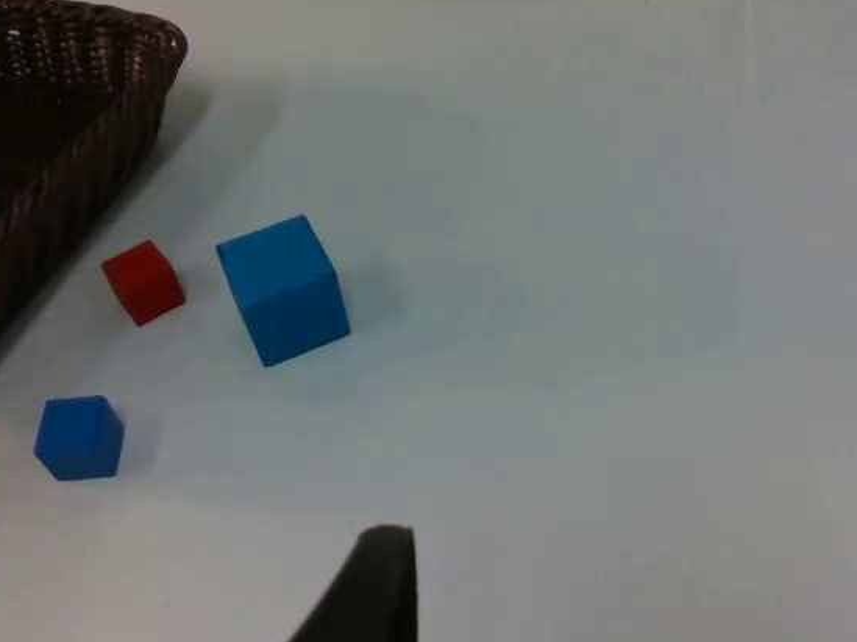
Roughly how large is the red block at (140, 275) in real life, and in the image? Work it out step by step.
Real size ≈ 3.8 cm
Endpoints: (127, 251), (162, 314)
Size in the image = √((162 − 127)² + (314 − 251)²) = 72 px
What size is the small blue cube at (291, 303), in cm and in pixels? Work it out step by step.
Real size ≈ 6.6 cm
Endpoints: (262, 230), (310, 349)
Size in the image = √((310 − 262)² + (349 − 230)²) = 128 px
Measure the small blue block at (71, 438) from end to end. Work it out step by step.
Real size ≈ 3.9 cm
Endpoints: (37, 441), (122, 435)
Size in the image = √((122 − 37)² + (441 − 435)²) = 85 px
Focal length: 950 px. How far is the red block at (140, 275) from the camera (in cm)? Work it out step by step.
Depth = focal length × real size ÷ size in the image = 950 × 3.8 ÷ 72 = 50.1 cm
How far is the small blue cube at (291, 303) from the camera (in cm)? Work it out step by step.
Depth = focal length × real size ÷ size in the image = 950 × 6.6 ÷ 128 = 49.0 cm
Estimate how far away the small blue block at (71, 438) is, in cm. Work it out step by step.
Depth = focal length × real size ÷ size in the image = 950 × 3.9 ÷ 85 = 43.6 cm
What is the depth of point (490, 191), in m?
0.576
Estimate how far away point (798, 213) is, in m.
0.549
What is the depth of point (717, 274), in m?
0.522
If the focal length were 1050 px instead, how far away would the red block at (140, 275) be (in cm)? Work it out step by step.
Depth = focal length × real size ÷ size in the image = 1050 × 3.8 ÷ 72 = 55.4 cm
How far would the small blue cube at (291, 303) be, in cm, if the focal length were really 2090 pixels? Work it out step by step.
Depth = focal length × real size ÷ size in the image = 2090 × 6.6 ÷ 128 = 107.8 cm
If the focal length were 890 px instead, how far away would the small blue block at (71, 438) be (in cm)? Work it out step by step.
Depth = focal length × real size ÷ size in the image = 890 × 3.9 ÷ 85 = 40.8 cm
